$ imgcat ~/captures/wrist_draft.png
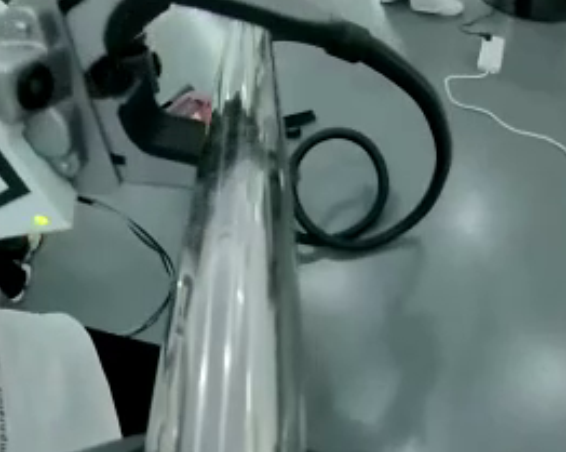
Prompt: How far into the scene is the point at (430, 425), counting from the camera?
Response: 0.80 metres or so.

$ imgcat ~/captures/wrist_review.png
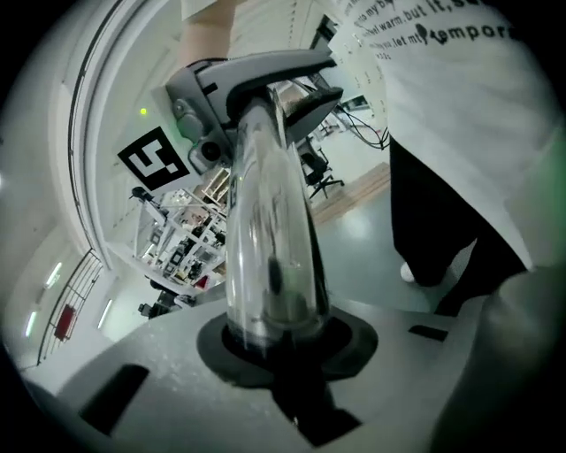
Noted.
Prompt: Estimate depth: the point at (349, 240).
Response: That's 1.00 metres.

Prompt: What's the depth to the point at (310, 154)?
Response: 1.62 metres, roughly.

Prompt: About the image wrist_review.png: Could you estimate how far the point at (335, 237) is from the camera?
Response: About 1.11 metres from the camera.

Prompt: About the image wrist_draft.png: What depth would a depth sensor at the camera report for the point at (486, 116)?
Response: The point at (486, 116) sits about 1.20 metres away.

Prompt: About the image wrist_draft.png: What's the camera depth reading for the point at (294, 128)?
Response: 1.48 metres or so.

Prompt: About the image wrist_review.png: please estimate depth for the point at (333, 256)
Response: Maybe 1.02 metres.

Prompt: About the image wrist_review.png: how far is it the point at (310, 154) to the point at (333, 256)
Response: It comes to 1.33 metres.

